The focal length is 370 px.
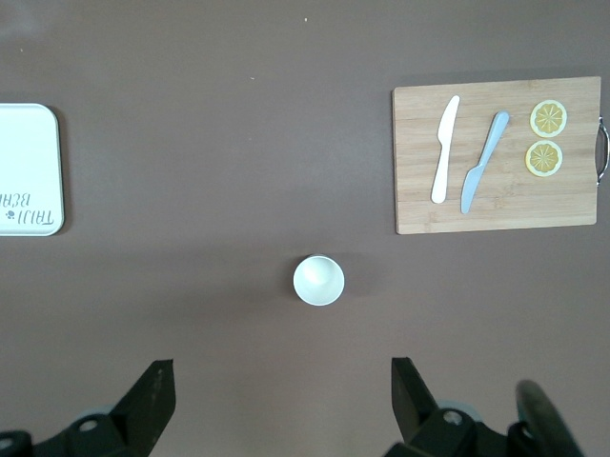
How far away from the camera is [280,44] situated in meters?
0.596

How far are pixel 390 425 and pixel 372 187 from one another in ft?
1.411

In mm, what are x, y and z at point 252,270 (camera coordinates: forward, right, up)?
(638, -95, -71)

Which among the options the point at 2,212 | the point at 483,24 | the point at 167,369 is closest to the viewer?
the point at 167,369

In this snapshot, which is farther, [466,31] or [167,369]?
[466,31]

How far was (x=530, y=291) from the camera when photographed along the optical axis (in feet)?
2.074

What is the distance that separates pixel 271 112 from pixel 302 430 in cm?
56.5

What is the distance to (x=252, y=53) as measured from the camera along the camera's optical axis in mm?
598

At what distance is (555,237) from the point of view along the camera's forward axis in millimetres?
621

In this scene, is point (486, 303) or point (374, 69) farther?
point (486, 303)

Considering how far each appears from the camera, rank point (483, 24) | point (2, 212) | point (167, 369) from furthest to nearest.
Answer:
1. point (2, 212)
2. point (483, 24)
3. point (167, 369)

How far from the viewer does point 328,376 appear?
0.656m

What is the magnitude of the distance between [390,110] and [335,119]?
9.0 centimetres

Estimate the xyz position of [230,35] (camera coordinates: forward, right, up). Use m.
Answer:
(0.595, -0.125, 0.316)

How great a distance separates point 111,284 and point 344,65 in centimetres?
54.7

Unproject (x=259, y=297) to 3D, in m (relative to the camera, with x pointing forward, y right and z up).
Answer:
(0.643, -0.083, -0.118)

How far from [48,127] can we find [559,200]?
0.859m

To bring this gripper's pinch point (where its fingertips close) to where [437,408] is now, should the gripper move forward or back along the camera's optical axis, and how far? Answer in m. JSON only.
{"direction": "back", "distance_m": 0.051}

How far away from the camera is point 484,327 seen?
640 millimetres

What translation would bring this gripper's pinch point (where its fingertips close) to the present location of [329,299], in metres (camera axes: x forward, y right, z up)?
(0.398, 0.044, -0.046)

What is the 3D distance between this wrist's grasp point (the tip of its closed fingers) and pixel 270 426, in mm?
588

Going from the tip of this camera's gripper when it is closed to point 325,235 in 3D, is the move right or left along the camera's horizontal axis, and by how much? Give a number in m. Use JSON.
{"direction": "right", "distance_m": 0.042}

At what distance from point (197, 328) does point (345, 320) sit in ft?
0.856

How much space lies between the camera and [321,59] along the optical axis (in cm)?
59.7

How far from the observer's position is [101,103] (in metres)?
0.611

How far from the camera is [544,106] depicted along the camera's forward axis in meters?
0.588
